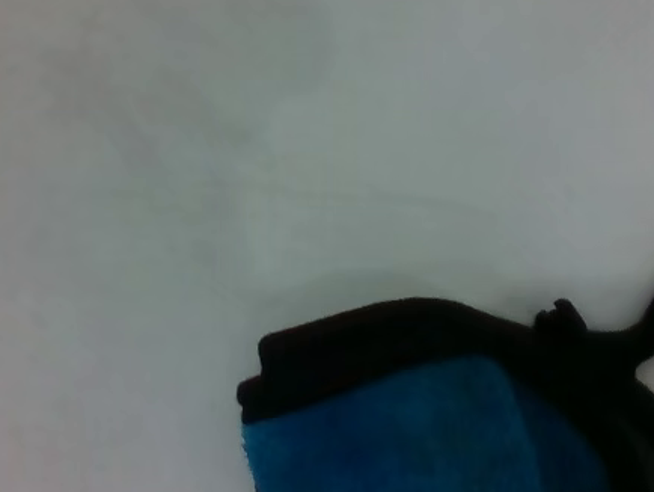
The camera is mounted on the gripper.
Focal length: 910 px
> What's the depth of the spot at pixel (154, 20) in this frame? Roughly is fine. Reply in plain English.
The spot at pixel (154, 20) sits about 220 mm away.
> For this image, determine the depth of the spot at pixel (175, 370). Roughly is fine. Reply in plain English.
193 mm or so.
> How far away does the spot at pixel (47, 338) sit from the point where this was shot? Roughly is fine. Reply in plain English.
193 mm.
> what is distance between the spot at pixel (47, 338) and the spot at pixel (602, 113)
Roughly is fine. Reply in plain English.
They're about 138 mm apart.
> What distance separates the spot at pixel (602, 113) from the camera? Roughly is fine. Reply in plain English.
It's 222 mm away.
> What's the camera depth reading for the spot at pixel (305, 319)? Roughly is fine. Reply in plain English.
Close to 199 mm.
